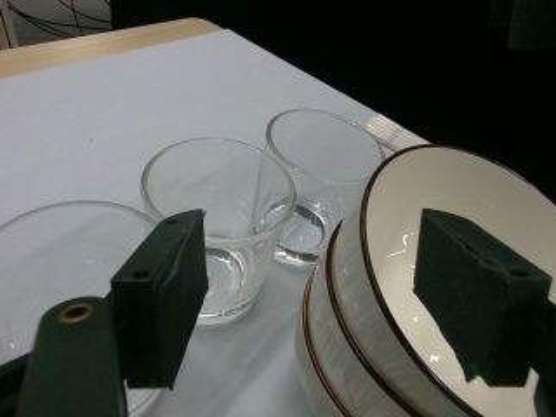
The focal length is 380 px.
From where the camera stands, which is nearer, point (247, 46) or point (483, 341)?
point (483, 341)

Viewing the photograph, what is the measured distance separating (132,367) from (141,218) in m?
0.095

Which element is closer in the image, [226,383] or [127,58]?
[226,383]

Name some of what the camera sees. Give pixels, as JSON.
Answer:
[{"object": "stacked bowls", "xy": [393, 271]}]

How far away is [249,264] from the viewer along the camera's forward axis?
0.604 feet

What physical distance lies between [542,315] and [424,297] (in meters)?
0.030

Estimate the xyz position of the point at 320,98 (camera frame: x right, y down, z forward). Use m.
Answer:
(0.051, -0.131, 0.447)

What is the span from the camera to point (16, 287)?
0.495 ft

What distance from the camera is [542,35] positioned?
0.169m

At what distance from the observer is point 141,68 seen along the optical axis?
1.336ft

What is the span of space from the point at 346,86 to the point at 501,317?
3.968ft

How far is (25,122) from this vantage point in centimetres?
30.9

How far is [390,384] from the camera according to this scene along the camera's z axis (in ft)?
0.376

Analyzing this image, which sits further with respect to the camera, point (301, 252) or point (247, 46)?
point (247, 46)

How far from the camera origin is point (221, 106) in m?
0.388

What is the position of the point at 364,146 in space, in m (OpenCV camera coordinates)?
(0.056, -0.040, 0.244)

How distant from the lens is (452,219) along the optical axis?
9.1 cm
